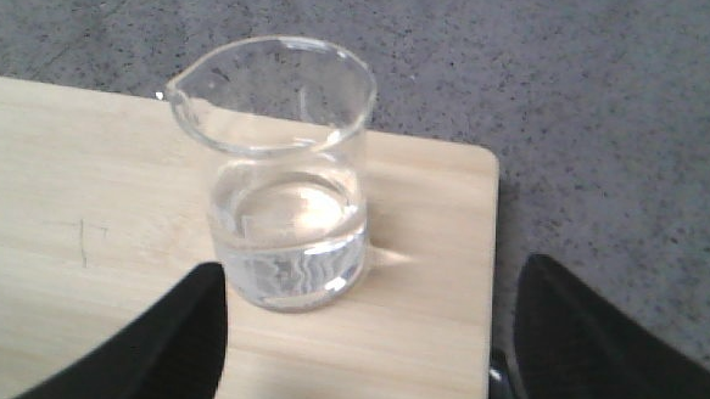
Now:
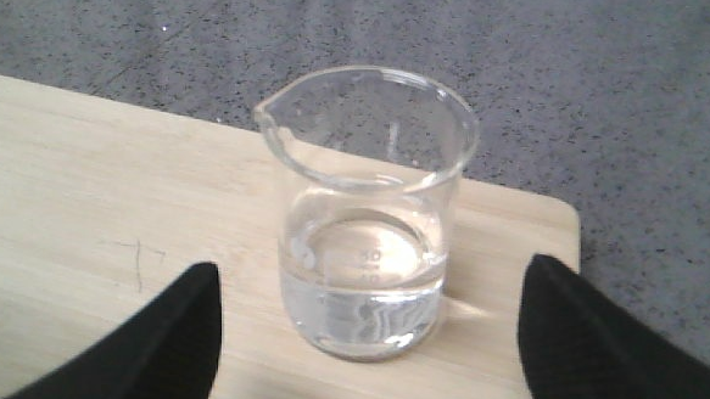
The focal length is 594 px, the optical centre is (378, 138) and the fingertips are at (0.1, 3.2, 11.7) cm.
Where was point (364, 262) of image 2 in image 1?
[290, 221]
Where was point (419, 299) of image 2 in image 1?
[342, 248]
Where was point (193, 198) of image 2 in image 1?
[132, 174]
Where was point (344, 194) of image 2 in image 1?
[262, 161]
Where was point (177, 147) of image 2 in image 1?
[114, 126]
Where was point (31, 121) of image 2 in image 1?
out of view
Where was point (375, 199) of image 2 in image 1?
[294, 161]
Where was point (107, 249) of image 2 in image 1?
[51, 230]
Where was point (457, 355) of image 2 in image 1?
[382, 298]
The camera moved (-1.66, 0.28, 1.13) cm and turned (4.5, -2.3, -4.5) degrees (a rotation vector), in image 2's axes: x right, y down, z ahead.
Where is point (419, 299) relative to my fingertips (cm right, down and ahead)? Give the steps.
In image 1: (342, 248)
Lens distortion: small
Without the rotation = (342, 248) rotated by (-4.5, 2.3, 4.5) degrees = (355, 294)
Shift in x = 355 - 419 = -64 px
Pixels from centre = 355 - 378 = -23 px
Depth = (focal length * move right - pixels from centre * move ahead) / shift = (594 * (-1.66) - (-23) * 1.13) / (-64) = (-986.04 - (-25.99)) / (-64) = -960.05 / (-64) = 15.0 cm
Right of the camera = (x - centre x) * depth / focal length = (419 - 378) * 15.0 / 594 = 1.0 cm
Down from the camera = (y - centre y) * depth / focal length = (299 - 138) * 15.0 / 594 = 4.1 cm
Offset = (right, down, depth) - fingertips = (1.0, 4.1, 15.0) - (0.1, 3.2, 11.7) = (0.9, 0.9, 3.3) cm
Between the fingers? no
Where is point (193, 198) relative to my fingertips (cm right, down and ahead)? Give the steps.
In image 1: (132, 174)
Lens distortion: small
Without the rotation = (132, 174) rotated by (-4.5, 2.3, 4.5) degrees = (154, 202)
Shift in x = 154 - 193 = -39 px
Pixels from centre = 154 - 378 = -224 px
Depth = (focal length * move right - pixels from centre * move ahead) / shift = (594 * (-1.66) - (-224) * 1.13) / (-39) = (-986.04 - (-253.12)) / (-39) = -732.92 / (-39) = 18.8 cm
Right of the camera = (x - centre x) * depth / focal length = (193 - 378) * 18.8 / 594 = -5.9 cm
Down from the camera = (y - centre y) * depth / focal length = (198 - 138) * 18.8 / 594 = 1.9 cm
Offset = (right, down, depth) - fingertips = (-5.9, 1.9, 18.8) - (0.1, 3.2, 11.7) = (-6.0, -1.3, 7.1) cm
Between the fingers? no
